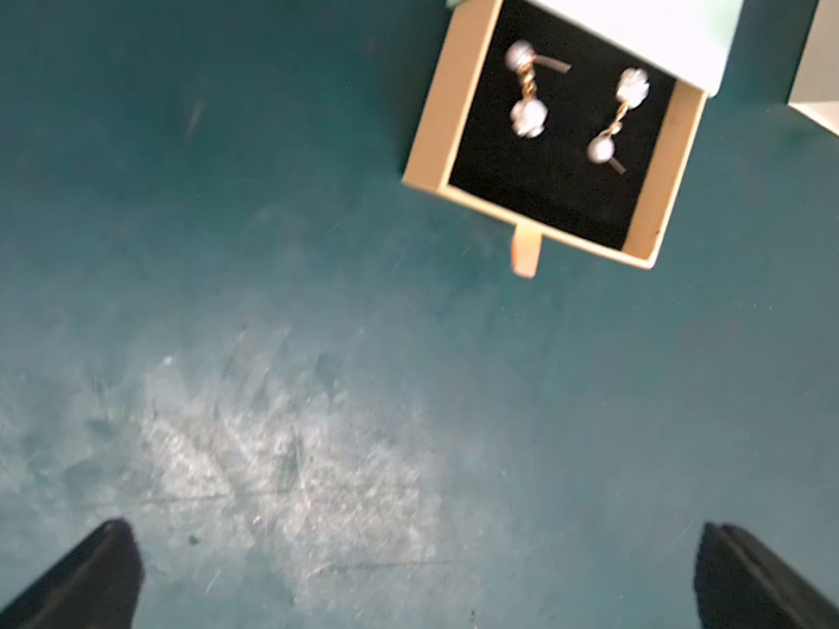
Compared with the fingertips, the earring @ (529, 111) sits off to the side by 3.2 centimeters to the right.
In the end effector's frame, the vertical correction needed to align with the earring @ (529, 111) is 4.1 centimeters up.
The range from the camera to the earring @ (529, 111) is 17.5 centimeters.
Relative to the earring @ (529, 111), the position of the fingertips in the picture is lower.
